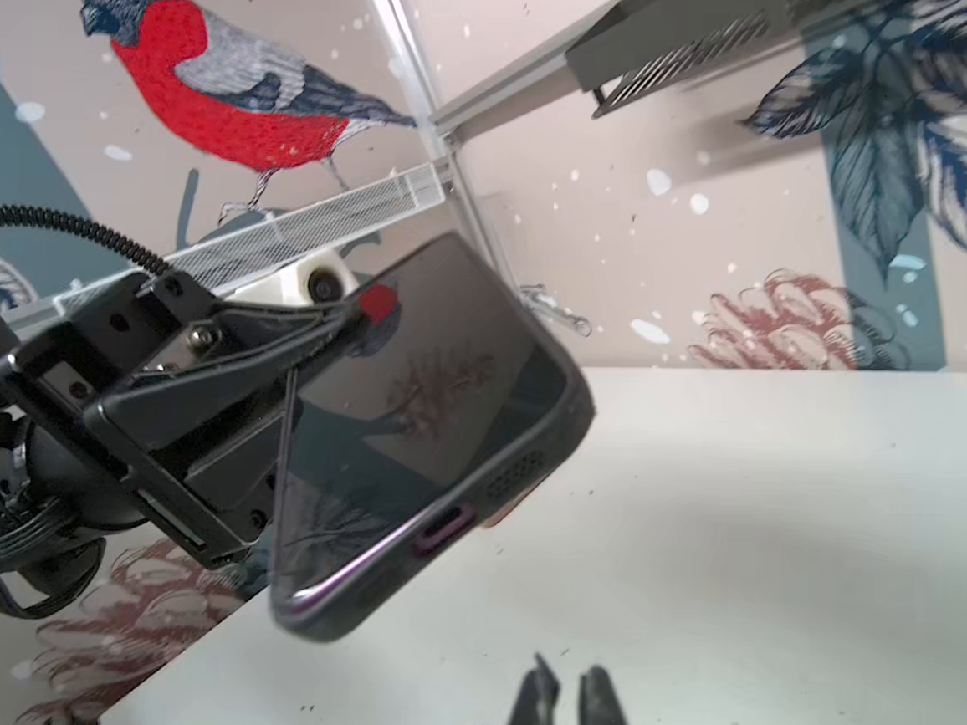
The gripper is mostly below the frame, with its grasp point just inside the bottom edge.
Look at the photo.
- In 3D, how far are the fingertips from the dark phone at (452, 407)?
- approx. 5.7cm
